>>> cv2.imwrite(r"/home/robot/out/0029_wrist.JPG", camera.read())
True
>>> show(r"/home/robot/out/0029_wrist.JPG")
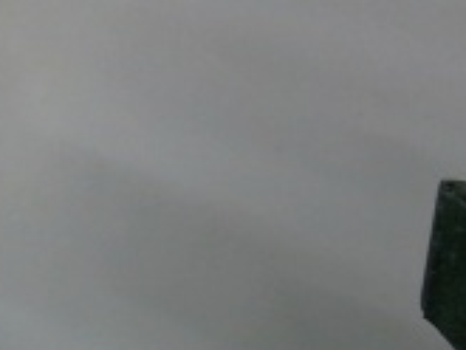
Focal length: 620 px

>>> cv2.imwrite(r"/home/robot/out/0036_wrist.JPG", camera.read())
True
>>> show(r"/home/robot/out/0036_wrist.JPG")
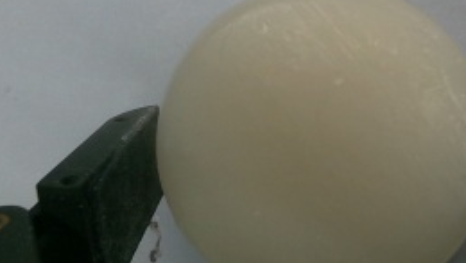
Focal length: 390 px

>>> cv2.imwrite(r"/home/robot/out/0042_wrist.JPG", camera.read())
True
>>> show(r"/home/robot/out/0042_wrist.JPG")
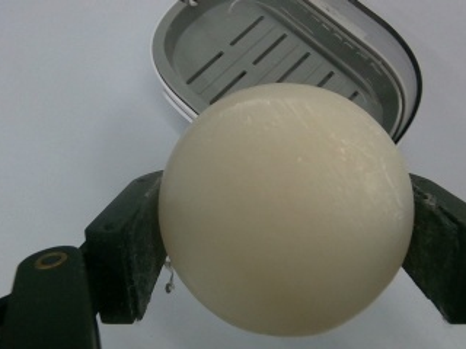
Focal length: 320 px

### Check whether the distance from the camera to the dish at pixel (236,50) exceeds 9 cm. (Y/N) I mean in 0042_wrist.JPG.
Y

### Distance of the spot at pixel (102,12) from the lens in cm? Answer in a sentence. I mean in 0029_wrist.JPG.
Seen from the camera, the spot at pixel (102,12) lies at a depth of 16.0 cm.

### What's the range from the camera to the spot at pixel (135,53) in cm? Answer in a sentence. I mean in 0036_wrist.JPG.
In camera coordinates, the spot at pixel (135,53) has a depth of 11.4 cm.

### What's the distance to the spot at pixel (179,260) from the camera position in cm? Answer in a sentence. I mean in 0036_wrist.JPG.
The distance from the camera to the spot at pixel (179,260) is 11.4 cm.

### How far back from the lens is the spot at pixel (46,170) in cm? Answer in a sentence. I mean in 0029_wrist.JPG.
The camera's distance to the spot at pixel (46,170) comes out to 14.3 cm.

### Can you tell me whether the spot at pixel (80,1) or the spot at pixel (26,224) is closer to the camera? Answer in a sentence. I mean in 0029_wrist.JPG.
Depth-wise, of the spot at pixel (80,1) and the spot at pixel (26,224), the nearer is the spot at pixel (26,224).

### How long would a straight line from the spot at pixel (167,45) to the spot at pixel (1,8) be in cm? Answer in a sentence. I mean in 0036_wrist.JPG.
The spot at pixel (167,45) and the spot at pixel (1,8) are 5.5 cm apart.

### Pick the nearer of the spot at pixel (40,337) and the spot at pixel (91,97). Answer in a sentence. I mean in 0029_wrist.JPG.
Of the spot at pixel (40,337) and the spot at pixel (91,97), the lower depth value goes to the spot at pixel (40,337).

